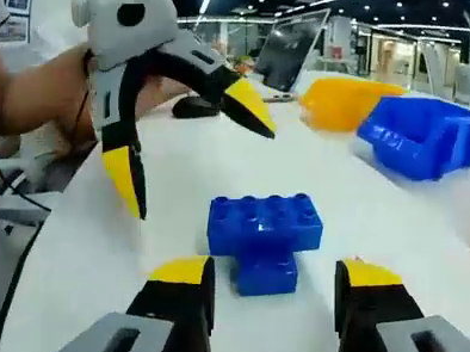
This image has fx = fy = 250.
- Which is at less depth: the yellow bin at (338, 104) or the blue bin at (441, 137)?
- The blue bin.
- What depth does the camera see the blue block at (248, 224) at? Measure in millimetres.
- Approx. 133mm.
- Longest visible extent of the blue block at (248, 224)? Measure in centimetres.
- Approx. 6.4cm.
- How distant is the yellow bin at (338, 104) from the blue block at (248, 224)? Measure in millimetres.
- Approx. 310mm.
